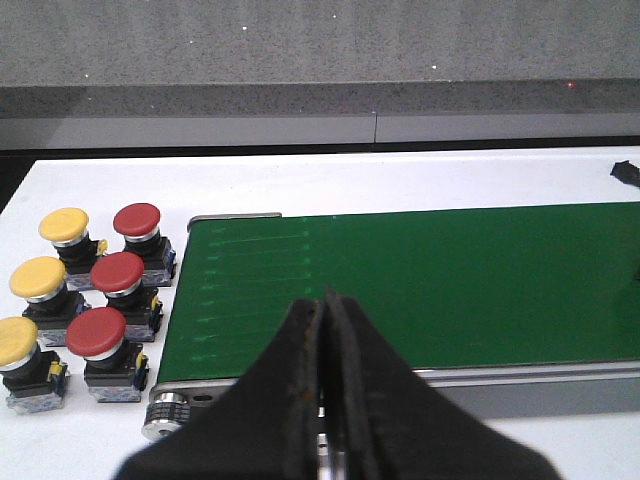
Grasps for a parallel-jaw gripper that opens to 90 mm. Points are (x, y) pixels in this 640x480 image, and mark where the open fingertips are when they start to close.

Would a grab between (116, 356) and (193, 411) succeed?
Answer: No

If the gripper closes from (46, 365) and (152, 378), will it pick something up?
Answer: No

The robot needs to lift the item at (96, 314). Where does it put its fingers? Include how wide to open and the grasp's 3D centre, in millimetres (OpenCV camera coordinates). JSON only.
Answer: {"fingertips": [[76, 393], [144, 321]], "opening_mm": 65, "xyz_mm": [-148, 98, 351]}

